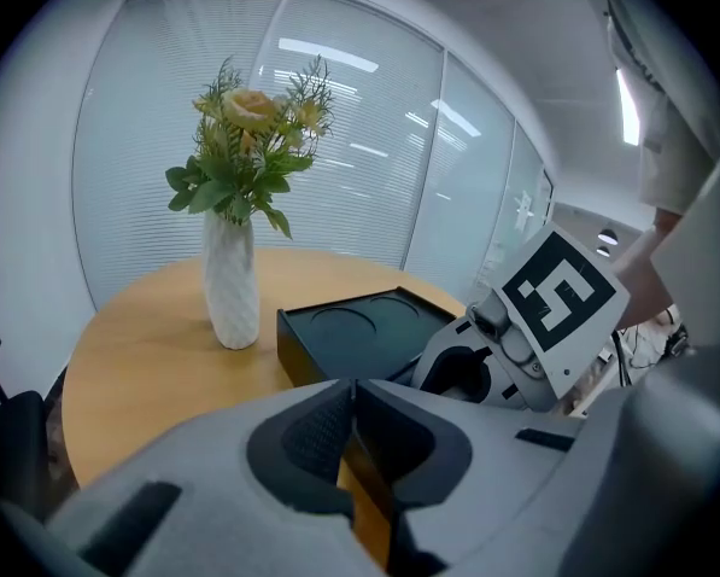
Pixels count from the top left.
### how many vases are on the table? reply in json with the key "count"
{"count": 1}

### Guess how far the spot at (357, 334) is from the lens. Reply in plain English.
The depth is 0.220m.

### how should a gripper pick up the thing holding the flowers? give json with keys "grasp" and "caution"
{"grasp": "close gently around the narrower part of the body and keep it upright", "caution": "it's tall and top-heavy and may be breakable, so move slowly and don't squeeze hard"}

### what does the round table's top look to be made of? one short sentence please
it looks like wood or a wood-look laminate.

